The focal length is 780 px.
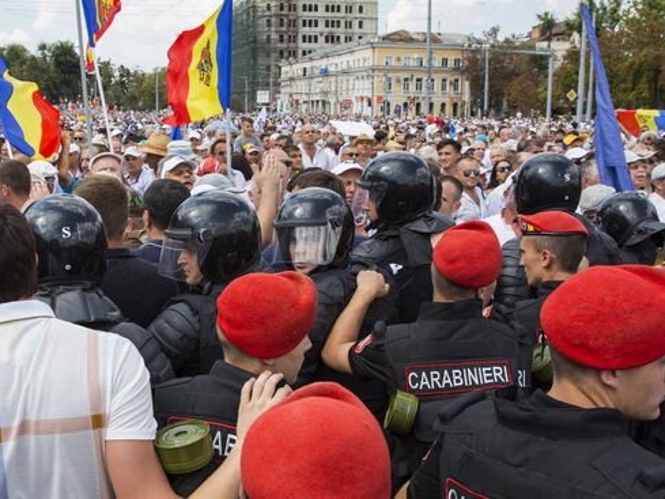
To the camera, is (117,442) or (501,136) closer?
(117,442)

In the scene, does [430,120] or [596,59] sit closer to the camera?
[596,59]

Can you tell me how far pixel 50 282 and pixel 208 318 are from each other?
0.67 m

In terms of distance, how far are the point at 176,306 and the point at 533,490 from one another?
1.82 metres

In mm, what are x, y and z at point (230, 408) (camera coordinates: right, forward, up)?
(-335, 2536, -522)

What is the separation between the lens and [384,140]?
1745 centimetres

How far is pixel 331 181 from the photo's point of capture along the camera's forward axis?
210 inches

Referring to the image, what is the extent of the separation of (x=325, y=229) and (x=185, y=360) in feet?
3.26

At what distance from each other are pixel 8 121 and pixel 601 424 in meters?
8.02

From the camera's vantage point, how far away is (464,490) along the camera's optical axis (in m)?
2.28

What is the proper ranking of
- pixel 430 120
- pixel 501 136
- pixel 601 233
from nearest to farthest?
pixel 601 233 → pixel 501 136 → pixel 430 120

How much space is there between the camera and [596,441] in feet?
6.92

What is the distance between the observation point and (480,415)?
2.34 metres

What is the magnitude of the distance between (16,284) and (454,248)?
176 cm

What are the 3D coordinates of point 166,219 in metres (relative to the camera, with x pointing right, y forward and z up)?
(-1.06, 4.91, 0.19)

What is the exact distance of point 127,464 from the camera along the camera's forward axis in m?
2.28

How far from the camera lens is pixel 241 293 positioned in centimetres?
255

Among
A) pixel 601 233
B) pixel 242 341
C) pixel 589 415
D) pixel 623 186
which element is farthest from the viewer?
pixel 623 186

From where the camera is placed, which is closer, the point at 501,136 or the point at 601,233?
the point at 601,233

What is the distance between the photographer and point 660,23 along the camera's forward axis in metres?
46.5

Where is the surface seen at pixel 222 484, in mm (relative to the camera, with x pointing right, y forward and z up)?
(-309, 2168, -660)

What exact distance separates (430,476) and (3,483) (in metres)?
1.30

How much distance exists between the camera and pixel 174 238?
12.1 feet
